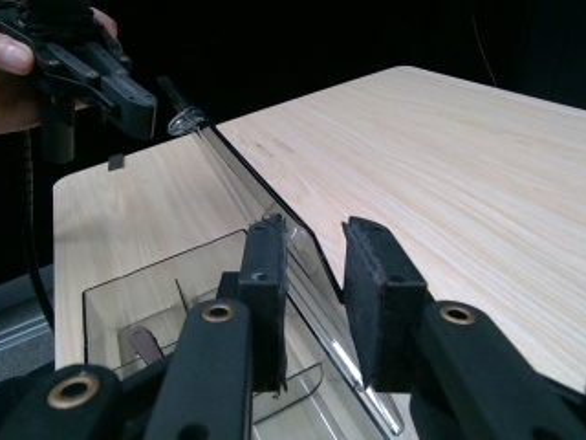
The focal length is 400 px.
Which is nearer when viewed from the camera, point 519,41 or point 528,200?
point 528,200

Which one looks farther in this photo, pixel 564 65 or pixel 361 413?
pixel 564 65

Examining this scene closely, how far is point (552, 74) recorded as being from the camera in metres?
1.217

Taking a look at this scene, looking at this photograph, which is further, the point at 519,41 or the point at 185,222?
the point at 519,41

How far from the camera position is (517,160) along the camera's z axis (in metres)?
0.411

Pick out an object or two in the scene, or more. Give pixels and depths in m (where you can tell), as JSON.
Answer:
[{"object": "open box", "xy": [154, 303], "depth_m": 0.306}, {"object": "lid", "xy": [255, 184]}]

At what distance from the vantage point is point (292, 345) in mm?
261

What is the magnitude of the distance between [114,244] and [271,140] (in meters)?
0.243

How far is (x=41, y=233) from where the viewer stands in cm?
100.6

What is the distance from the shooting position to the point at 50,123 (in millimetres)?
301

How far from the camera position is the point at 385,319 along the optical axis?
7.2cm

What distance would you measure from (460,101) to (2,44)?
1.693ft

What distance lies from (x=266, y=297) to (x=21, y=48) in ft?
0.855

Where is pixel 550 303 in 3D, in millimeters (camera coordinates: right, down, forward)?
(168, 55, 267)

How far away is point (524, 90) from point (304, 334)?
1.362 meters

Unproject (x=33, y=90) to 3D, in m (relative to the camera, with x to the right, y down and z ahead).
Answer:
(-0.201, -0.100, 0.298)

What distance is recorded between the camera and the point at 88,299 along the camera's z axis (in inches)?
10.53

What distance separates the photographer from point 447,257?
1.023ft
